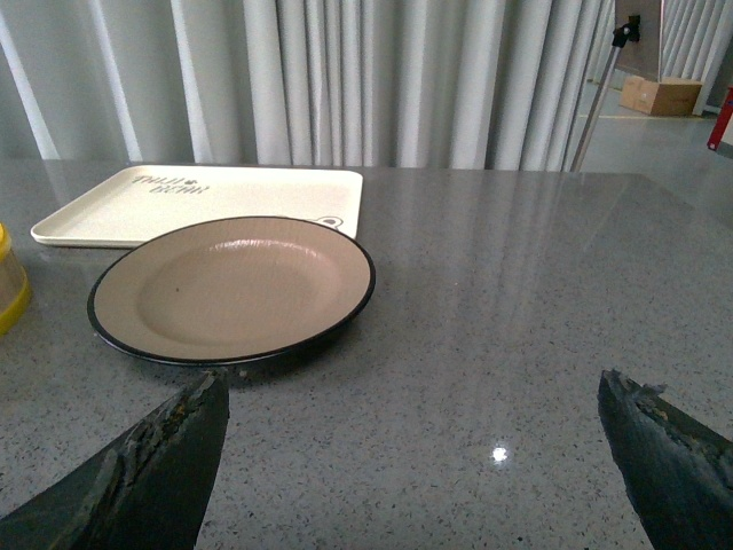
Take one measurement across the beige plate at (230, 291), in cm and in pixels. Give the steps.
Real size ≈ 21.9 cm
Edges: (88, 314), (372, 267)
Size in the image = √((372 − 88)² + (314 − 267)²) = 288 px
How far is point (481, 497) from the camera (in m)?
0.259
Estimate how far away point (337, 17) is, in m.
0.677
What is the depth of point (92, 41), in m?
0.729
